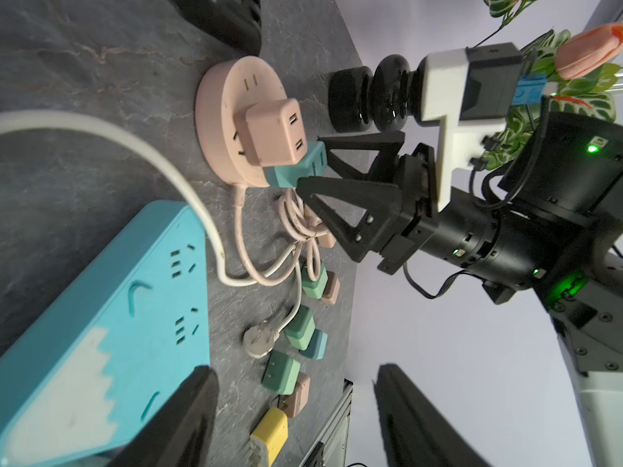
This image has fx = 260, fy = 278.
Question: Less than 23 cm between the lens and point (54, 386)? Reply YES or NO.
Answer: YES

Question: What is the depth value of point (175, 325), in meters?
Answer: about 0.159 m

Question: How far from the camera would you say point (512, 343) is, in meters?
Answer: about 0.597 m

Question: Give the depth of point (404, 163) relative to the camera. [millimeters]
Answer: about 209 mm

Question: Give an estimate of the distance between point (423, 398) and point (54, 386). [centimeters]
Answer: about 13.6 cm

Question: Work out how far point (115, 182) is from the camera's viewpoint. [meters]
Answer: about 0.150 m

